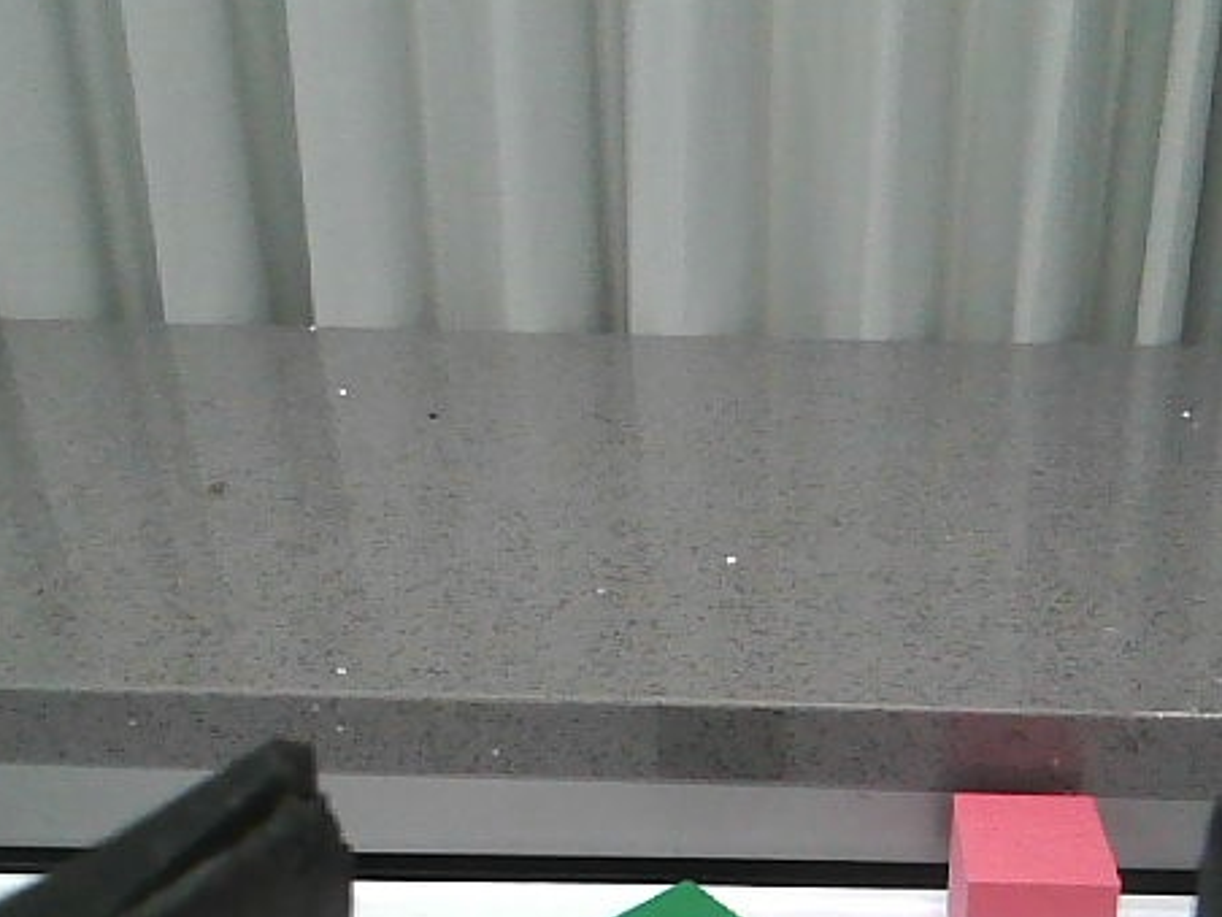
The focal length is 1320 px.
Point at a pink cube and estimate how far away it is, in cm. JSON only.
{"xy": [1031, 856], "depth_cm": 52.7}
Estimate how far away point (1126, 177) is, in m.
1.120
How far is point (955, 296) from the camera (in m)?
1.165
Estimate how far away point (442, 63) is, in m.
1.092
